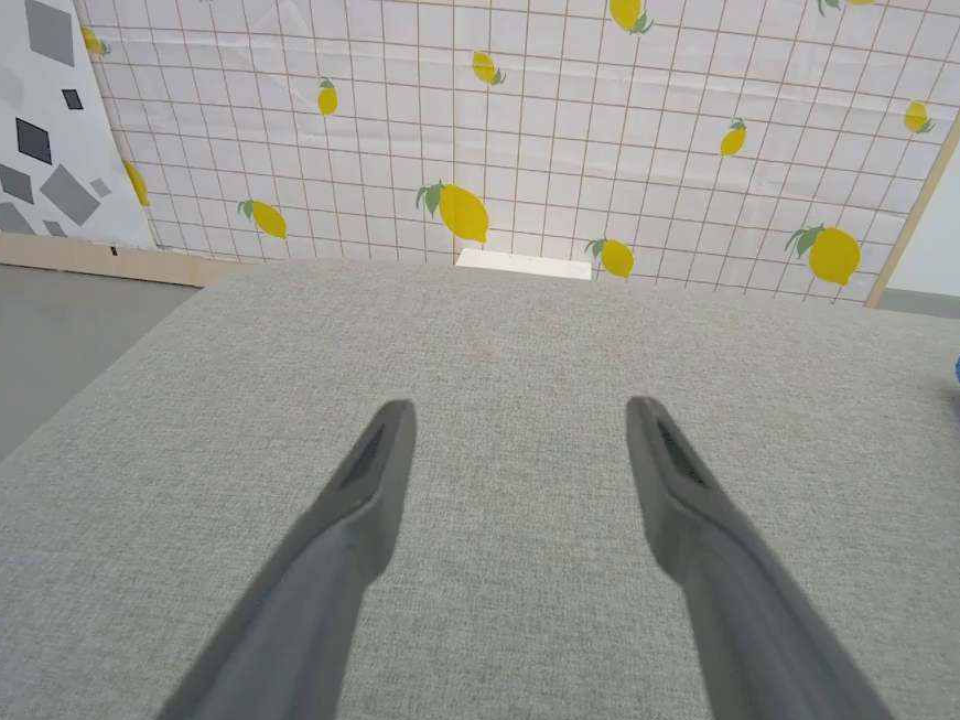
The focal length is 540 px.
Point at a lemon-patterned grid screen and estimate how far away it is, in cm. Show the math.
Position in the image: (513, 132)
Endpoints: (119, 152), (950, 152)
Size in the image = 950 - 119 = 831 px
True size ≈ 129.1 cm
Depth = focal length × true size / size in the image = 540 × 129.1 / 831 = 83.9 cm
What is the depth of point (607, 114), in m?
0.77
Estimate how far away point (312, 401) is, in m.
0.28
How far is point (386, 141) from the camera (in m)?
0.84
